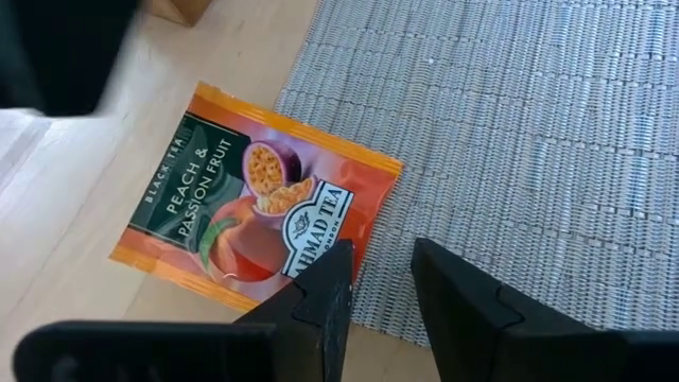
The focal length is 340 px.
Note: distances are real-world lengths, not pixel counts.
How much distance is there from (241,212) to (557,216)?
0.096 meters

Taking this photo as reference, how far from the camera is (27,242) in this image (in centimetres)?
13.8

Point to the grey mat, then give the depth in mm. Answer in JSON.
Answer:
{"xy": [530, 127], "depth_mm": 110}

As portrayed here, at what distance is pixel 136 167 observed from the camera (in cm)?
13.8

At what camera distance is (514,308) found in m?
0.063

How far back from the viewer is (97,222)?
134 millimetres

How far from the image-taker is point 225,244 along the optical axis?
0.106 m

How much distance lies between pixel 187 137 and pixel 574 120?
125 mm

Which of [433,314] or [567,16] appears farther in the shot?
[567,16]

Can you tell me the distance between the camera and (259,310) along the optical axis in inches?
2.48

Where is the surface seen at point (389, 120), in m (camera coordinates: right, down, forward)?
(0.017, -0.026, 0.120)

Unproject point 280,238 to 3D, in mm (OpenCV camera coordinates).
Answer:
(-19, 13, 105)

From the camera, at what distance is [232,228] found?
0.107 m

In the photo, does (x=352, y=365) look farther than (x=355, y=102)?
No

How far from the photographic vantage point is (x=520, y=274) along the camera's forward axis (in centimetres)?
9.9

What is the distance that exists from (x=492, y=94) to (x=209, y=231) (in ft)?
0.338

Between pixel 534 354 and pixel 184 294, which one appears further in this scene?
pixel 184 294

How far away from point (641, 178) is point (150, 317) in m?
0.163
